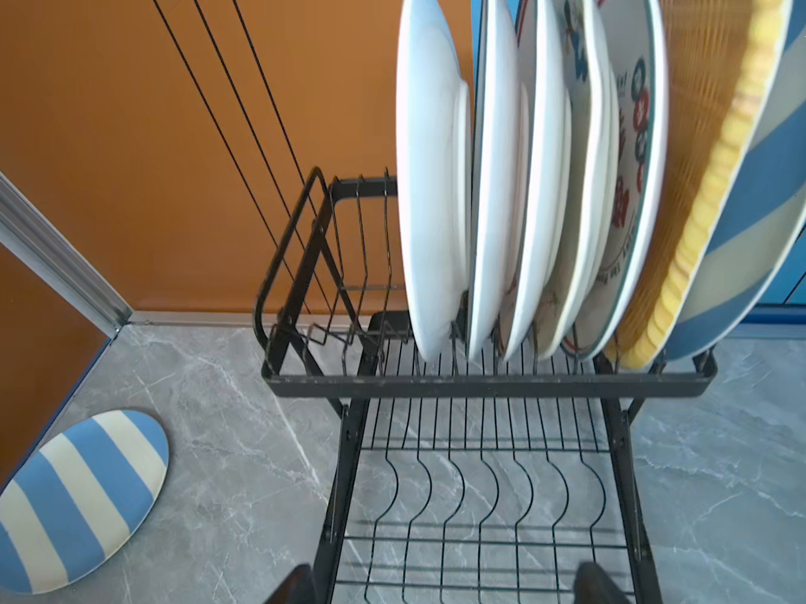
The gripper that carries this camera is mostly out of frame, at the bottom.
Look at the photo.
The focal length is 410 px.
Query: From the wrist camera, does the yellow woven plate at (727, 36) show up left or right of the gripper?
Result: Pretty sure it's right.
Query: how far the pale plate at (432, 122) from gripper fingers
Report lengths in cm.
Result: approx 16.3 centimetres
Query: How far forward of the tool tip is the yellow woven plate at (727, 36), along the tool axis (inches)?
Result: Around 4.9 inches forward.
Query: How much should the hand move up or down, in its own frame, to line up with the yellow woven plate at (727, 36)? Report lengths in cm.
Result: Shift 11.9 centimetres up.
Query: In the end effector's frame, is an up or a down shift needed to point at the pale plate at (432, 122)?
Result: Shift up.
